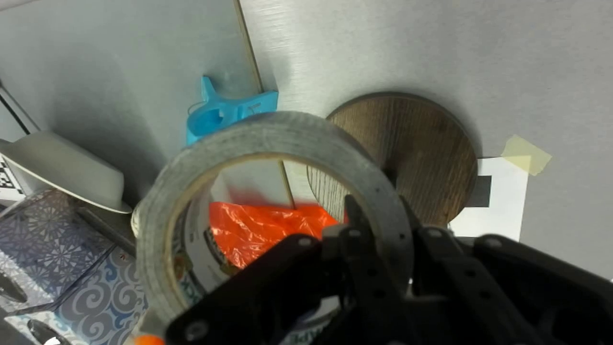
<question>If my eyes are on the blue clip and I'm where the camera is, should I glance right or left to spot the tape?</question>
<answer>Right</answer>
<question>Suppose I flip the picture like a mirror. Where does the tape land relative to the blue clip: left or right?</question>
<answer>Left</answer>
